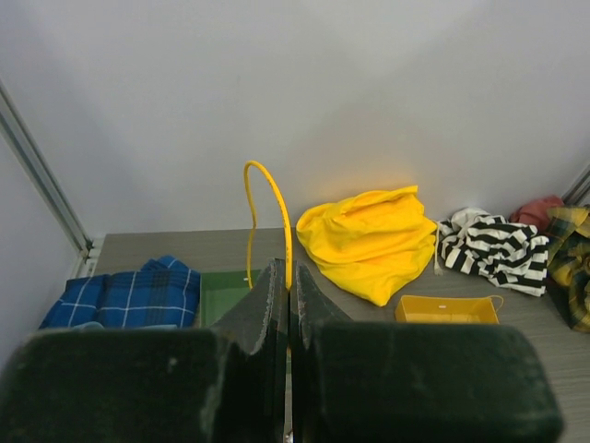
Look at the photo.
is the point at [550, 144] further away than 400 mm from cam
Yes.
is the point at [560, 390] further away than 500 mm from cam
Yes.
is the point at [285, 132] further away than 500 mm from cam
Yes.
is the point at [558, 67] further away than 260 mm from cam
Yes.
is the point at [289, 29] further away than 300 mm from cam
Yes.
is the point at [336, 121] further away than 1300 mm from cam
No.
